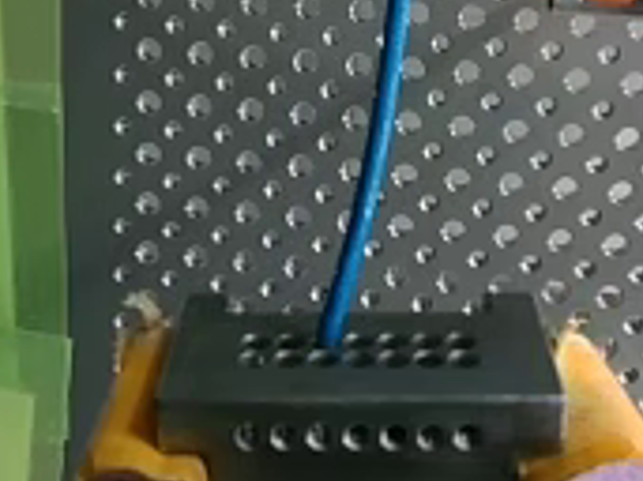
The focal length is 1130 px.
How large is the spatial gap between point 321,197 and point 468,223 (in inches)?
2.25

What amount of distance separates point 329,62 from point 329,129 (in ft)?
0.08

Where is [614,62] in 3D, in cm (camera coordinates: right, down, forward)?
(10.5, -6.4, 40.1)

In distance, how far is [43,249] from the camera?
0.46 meters

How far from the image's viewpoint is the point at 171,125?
43.5 cm

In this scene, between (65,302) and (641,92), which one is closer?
(641,92)

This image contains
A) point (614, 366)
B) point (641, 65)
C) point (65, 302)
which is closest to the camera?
point (641, 65)

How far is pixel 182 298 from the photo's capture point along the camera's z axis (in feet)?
1.48

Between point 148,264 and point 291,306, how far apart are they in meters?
0.06

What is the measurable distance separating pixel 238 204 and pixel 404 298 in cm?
7.4

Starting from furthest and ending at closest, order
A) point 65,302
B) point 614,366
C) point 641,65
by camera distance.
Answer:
point 65,302
point 614,366
point 641,65

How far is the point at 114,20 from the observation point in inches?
16.83

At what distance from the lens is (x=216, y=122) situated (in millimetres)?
431

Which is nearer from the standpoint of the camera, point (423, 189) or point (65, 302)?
point (423, 189)

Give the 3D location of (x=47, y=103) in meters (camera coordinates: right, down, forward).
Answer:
(-0.106, -0.053, 0.440)

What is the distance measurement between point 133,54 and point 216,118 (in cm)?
3.9

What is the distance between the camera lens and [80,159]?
443 mm

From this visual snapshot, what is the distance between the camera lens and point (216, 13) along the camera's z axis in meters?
0.42

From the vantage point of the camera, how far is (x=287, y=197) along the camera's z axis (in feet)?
1.42

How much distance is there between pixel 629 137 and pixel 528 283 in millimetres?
66

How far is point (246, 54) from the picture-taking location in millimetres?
422

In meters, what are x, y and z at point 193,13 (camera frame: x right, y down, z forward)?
(-0.048, -0.085, 0.421)

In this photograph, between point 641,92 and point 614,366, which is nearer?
point 641,92
